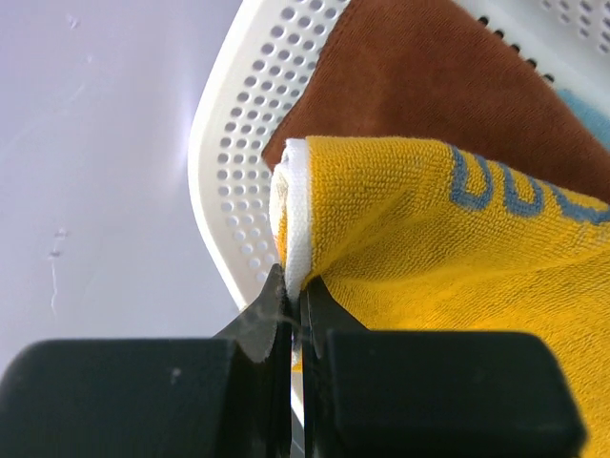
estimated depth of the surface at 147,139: 24.2 centimeters
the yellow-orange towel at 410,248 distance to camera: 13.7 centimeters
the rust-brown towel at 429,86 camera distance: 19.4 centimeters
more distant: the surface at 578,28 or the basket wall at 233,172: The basket wall at 233,172
